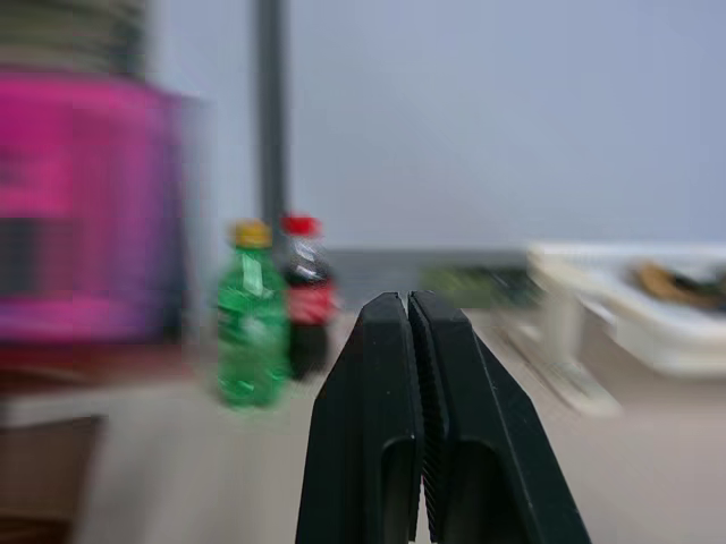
Q1. Range to point <284, 278>?
A1. That's 39.3cm.

Q2. Between point <245, 156> and point <256, 270>, which is at greater depth?
A2. The more distant is point <245, 156>.

Q3. How far is point <262, 302> from me, looking through this camera?
A3. Approximately 35.7cm.

Q4. If you measured straight from point <284, 278> to point <629, 308> with a ruler, what would you get?
A4. roughly 30.4cm

Q5. Can you tell how far point <272, 353> is from the camera?
A5. Roughly 37.4cm.

Q6. Please determine how far apart point <245, 156> and point <272, 353> are.
A6. 42.2cm

Q7. What depth would a depth sensor at the camera report for point <562, 359>?
A7. It's about 47.9cm away.

Q8. How far is point <629, 308> from where the picture was taken?
A8. That's 39.2cm.

